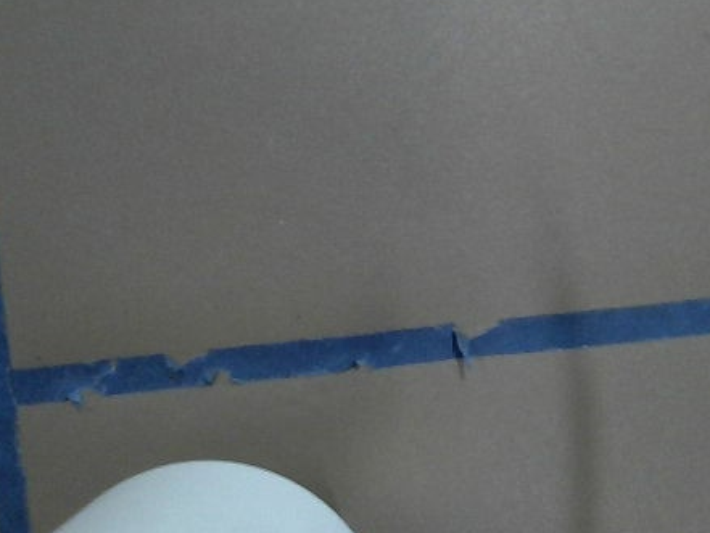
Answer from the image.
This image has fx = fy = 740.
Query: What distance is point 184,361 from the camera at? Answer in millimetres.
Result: That's 197 millimetres.
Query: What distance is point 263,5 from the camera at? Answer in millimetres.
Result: That's 200 millimetres.
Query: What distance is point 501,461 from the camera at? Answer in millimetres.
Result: That's 199 millimetres.
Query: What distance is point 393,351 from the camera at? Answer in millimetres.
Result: That's 199 millimetres.
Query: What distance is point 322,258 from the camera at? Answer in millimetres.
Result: That's 199 millimetres.
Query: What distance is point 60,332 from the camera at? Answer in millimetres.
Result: That's 195 millimetres.
